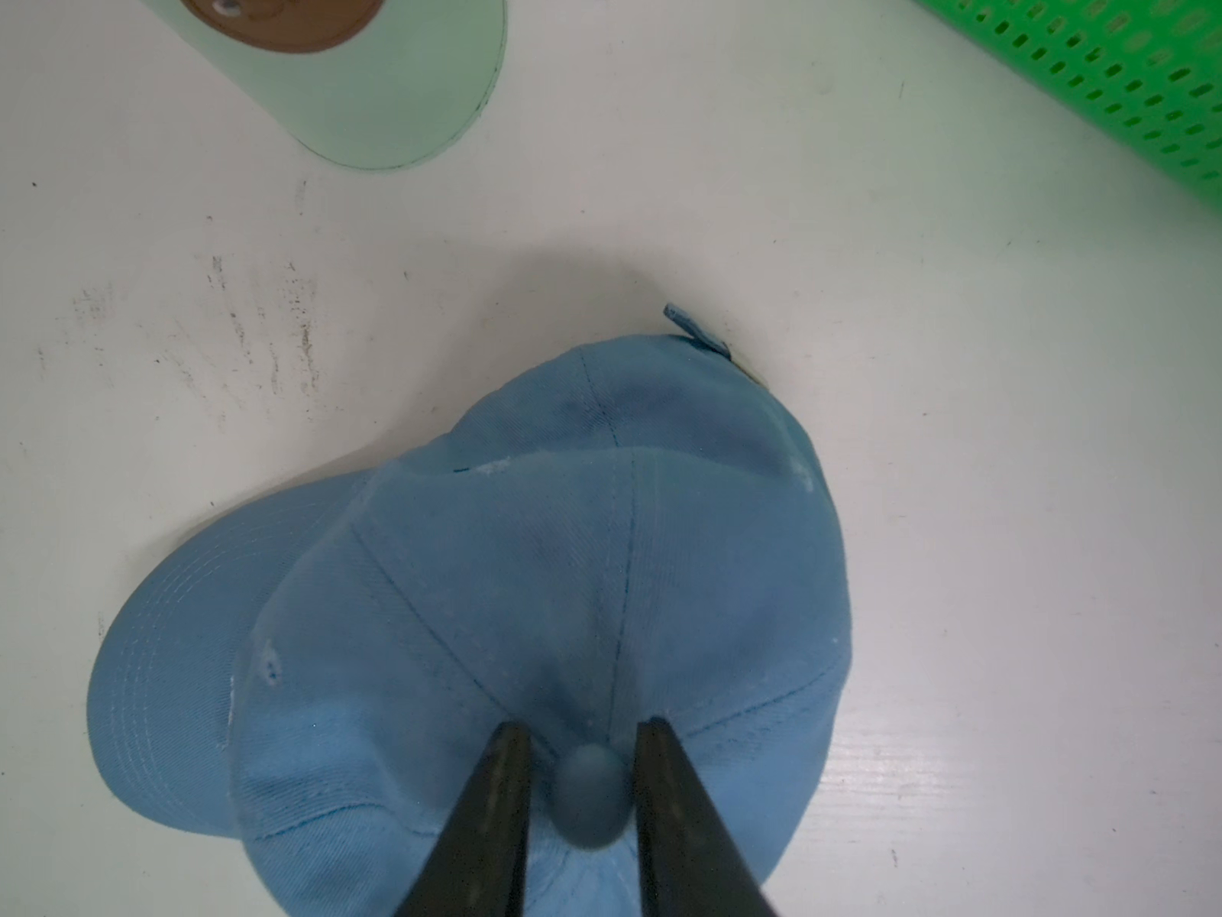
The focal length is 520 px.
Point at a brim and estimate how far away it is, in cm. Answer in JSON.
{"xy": [158, 711], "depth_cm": 22.4}
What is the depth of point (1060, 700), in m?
0.20
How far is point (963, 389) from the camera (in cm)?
19.4
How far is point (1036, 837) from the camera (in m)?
0.20
